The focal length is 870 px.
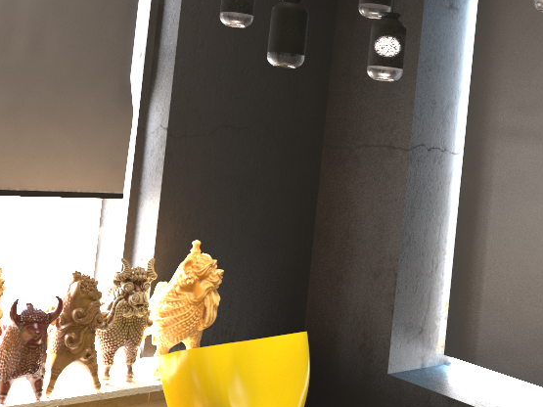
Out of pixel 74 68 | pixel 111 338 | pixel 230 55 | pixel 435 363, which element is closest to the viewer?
pixel 111 338

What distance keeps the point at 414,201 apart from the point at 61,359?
2.02 meters

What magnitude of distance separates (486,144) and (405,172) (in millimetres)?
514

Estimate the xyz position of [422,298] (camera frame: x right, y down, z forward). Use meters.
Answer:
(0.84, 0.53, 4.88)

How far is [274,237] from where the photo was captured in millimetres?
5031

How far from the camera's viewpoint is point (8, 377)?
367 cm

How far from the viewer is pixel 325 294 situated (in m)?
5.15

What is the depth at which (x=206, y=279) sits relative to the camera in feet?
13.6

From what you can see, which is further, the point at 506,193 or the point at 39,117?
the point at 506,193

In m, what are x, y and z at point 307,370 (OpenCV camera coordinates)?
(0.16, 0.71, 3.80)

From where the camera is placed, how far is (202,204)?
4.67 meters

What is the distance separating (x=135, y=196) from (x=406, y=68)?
1.62 m

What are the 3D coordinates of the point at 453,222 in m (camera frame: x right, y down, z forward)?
(1.05, 0.11, 4.98)

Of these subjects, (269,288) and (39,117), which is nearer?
(39,117)

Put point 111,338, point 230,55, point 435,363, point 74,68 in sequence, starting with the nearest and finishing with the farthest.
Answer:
point 111,338, point 74,68, point 230,55, point 435,363

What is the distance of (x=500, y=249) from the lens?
186 inches

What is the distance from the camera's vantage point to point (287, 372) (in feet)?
12.3

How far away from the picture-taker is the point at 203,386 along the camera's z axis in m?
3.47

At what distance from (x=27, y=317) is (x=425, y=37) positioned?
8.14 feet

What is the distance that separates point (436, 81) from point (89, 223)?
207 cm

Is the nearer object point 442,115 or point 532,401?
point 532,401

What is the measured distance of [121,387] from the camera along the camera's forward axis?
4.02 metres

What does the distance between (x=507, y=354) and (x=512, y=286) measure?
1.19 feet
